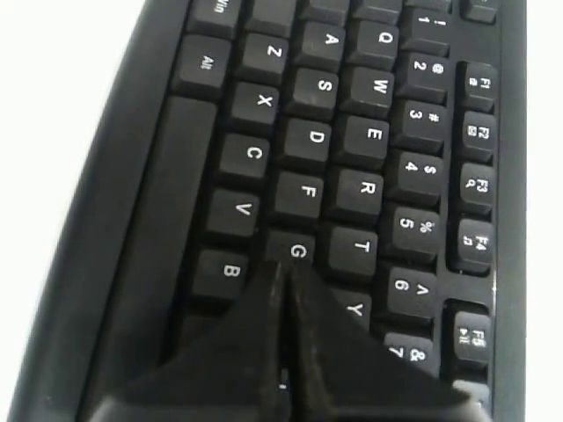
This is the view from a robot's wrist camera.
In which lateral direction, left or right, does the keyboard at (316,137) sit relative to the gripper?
right

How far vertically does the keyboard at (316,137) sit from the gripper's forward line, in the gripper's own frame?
4.1 cm up

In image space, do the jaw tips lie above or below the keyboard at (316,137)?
below

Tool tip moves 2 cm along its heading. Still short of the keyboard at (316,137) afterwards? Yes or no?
yes

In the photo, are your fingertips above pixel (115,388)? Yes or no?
yes

